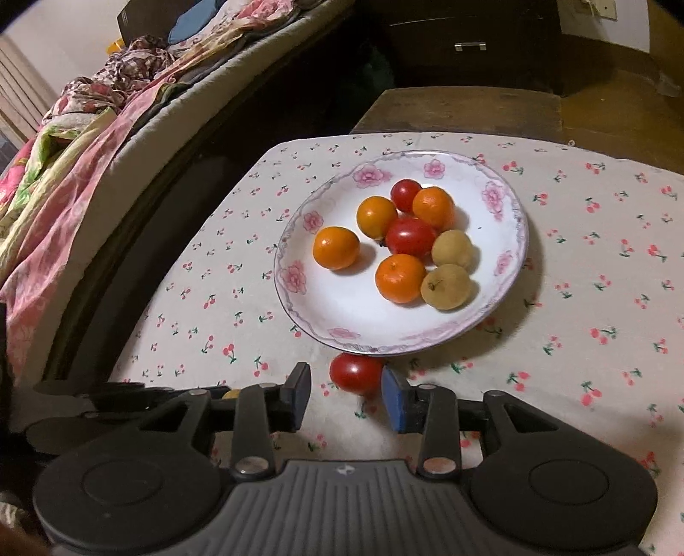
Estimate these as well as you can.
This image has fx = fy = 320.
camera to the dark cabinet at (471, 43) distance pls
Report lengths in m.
0.679 metres
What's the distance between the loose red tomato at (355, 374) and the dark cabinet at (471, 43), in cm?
96.2 centimetres
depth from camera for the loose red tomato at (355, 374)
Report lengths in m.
0.183 metres
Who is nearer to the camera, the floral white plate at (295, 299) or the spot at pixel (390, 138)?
the floral white plate at (295, 299)
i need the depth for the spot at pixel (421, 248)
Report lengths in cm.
21.0 centimetres
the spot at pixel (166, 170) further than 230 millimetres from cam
yes
